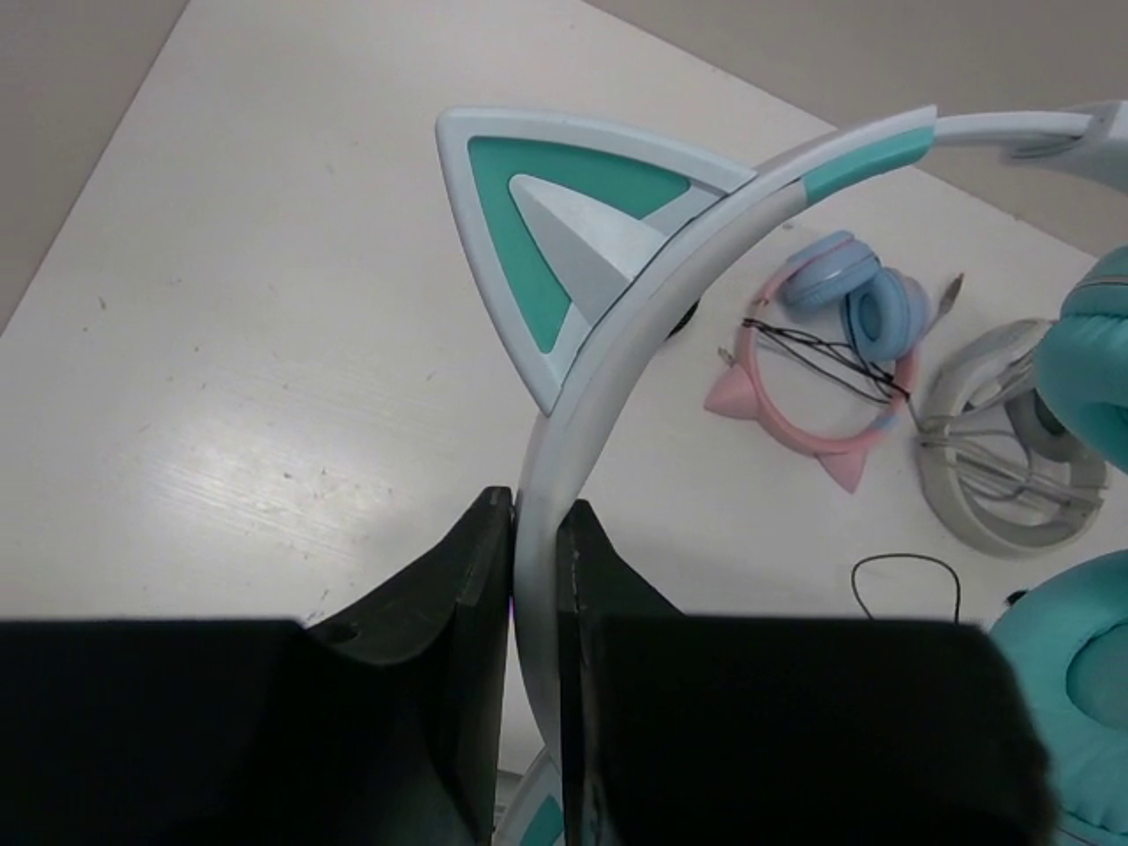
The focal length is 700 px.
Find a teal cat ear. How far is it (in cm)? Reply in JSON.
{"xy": [566, 203], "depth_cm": 10.6}
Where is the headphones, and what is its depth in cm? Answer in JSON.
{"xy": [989, 374], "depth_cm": 63.3}
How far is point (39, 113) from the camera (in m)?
0.444
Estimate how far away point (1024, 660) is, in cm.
17.0
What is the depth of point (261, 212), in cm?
55.0
